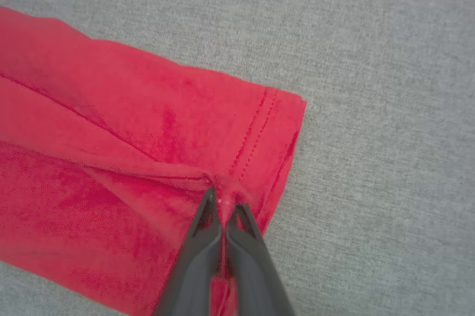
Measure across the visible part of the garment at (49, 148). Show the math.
Real size ≈ 12.7 cm
Edges: (13, 264), (85, 36)
Apparent size = sqrt((85 - 13)^2 + (264 - 36)^2) = 239 px
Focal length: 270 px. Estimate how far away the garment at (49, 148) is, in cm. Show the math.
Distance from the camera = focal length * real size / apparent size = 270 * 12.7 / 239 = 14.3 cm
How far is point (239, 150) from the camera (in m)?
0.125
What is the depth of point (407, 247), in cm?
12.2
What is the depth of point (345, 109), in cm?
13.3
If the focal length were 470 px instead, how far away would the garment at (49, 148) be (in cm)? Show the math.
Distance from the camera = focal length * real size / apparent size = 470 * 12.7 / 239 = 25.0 cm
